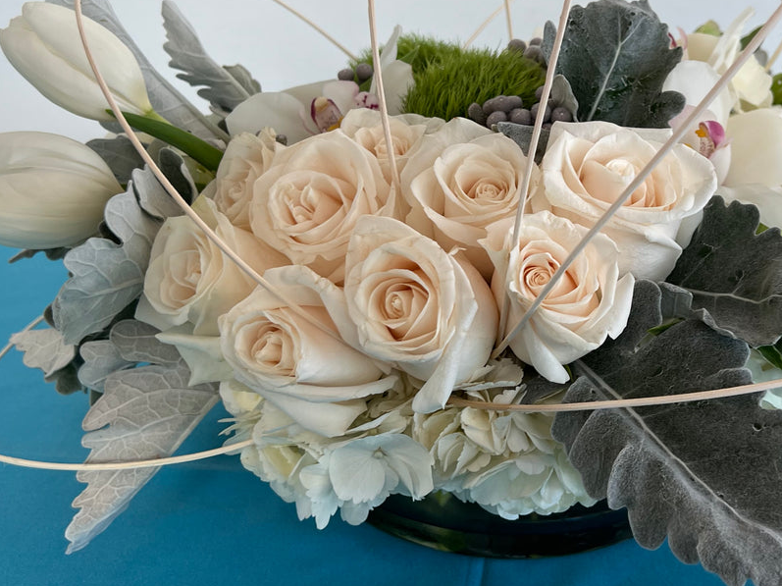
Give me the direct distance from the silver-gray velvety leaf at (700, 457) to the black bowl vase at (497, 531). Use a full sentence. The Euclidean distance from the silver-gray velvety leaf at (700, 457) to the black bowl vase at (497, 531) measures 4.1 inches.
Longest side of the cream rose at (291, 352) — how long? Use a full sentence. End to end, the cream rose at (291, 352) spans about 2.3 inches.
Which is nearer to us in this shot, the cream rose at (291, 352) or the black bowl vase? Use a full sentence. Measured from the camera, the closer of the cream rose at (291, 352) and the black bowl vase is the cream rose.
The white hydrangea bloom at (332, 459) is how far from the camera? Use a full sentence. The estimated depth of the white hydrangea bloom at (332, 459) from the camera is 9.5 inches.
